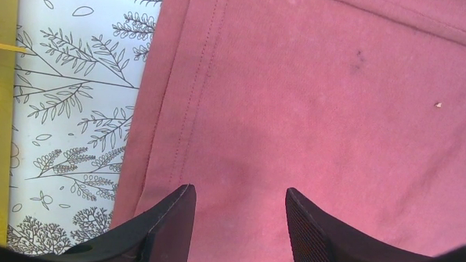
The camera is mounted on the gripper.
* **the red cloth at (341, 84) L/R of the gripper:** right
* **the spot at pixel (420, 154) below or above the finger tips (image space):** above
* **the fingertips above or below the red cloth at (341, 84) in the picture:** below
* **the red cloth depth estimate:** 18 centimeters
